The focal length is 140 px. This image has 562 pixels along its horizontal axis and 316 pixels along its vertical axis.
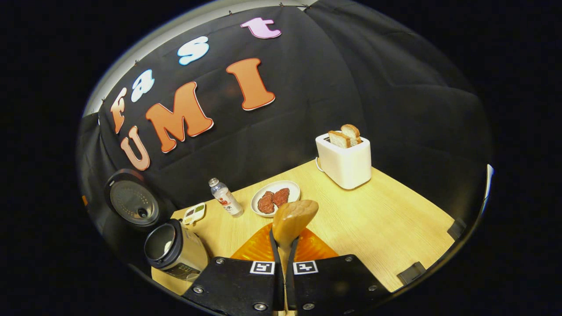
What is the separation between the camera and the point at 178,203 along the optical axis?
2.463ft

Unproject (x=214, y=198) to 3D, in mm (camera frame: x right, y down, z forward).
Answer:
(-417, 256, 767)

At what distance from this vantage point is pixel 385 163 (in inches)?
27.05

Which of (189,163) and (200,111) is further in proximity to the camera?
(189,163)

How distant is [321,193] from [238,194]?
430mm

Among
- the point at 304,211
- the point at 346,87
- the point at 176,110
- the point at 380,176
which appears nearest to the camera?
the point at 304,211

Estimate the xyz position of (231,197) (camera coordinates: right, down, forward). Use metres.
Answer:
(-0.191, 0.152, 0.486)

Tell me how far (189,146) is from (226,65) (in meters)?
0.511

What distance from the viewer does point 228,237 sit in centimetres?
40.7

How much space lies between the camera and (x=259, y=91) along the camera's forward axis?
588 mm

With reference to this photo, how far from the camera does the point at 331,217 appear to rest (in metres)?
0.355

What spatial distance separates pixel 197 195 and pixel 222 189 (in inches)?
17.10

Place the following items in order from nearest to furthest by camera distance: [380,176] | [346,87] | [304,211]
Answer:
1. [304,211]
2. [380,176]
3. [346,87]

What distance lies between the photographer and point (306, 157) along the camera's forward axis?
0.776 m

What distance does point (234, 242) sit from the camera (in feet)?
1.234

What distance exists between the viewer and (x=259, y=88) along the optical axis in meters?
0.580

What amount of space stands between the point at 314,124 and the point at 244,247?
71.5cm

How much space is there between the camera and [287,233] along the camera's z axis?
9.7 centimetres

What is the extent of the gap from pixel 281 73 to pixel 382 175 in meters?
0.680

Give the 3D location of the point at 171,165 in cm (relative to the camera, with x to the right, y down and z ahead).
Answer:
(-64.9, 2.7, 62.8)

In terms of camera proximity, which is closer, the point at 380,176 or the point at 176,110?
the point at 380,176

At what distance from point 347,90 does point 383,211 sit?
72.5 centimetres

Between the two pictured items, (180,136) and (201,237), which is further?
(180,136)
